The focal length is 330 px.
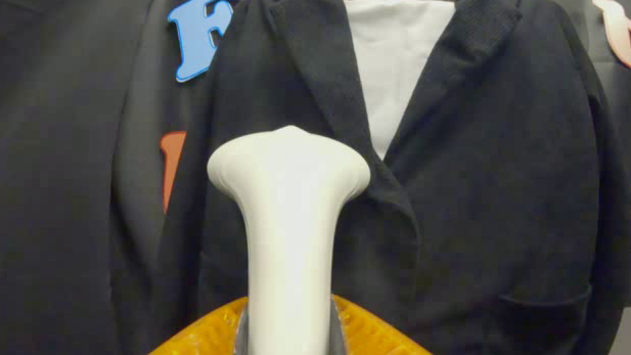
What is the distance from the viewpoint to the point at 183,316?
294 mm

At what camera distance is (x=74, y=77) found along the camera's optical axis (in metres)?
0.64

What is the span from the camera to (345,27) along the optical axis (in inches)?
11.59

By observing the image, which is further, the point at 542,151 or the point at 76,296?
the point at 76,296

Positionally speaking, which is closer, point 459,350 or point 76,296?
point 459,350

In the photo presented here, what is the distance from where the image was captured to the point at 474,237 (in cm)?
22.8

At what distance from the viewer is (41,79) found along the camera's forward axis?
550 millimetres

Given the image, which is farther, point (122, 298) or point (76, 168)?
point (122, 298)

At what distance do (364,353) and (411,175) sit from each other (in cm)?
17.9

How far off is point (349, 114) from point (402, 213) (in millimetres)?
101

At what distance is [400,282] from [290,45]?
0.25m

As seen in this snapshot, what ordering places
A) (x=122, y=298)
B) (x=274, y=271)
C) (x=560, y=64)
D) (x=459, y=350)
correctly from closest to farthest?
(x=274, y=271), (x=459, y=350), (x=560, y=64), (x=122, y=298)

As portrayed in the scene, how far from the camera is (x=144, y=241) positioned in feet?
2.63

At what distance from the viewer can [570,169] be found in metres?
0.22

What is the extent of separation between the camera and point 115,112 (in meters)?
0.79

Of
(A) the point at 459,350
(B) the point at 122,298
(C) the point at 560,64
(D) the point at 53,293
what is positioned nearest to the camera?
(A) the point at 459,350

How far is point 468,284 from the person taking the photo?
0.22 metres

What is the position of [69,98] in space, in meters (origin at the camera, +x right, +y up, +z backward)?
(-0.619, 0.224, -0.636)

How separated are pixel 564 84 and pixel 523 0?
141 mm

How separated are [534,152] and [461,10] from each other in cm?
16.3

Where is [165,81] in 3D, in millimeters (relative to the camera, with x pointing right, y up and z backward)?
(-443, 326, -867)

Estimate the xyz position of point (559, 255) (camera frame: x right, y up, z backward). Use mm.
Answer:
(200, -74, -205)

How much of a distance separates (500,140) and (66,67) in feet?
3.01
